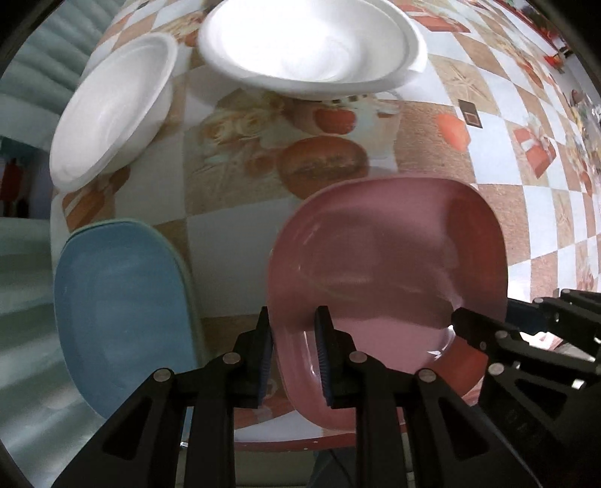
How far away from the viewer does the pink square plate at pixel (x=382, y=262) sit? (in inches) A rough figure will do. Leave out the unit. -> 5
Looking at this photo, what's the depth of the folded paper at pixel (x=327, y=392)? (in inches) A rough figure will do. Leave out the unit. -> not in frame
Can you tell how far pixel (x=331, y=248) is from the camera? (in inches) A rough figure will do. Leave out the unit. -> 5
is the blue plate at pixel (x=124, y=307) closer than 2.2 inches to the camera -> no
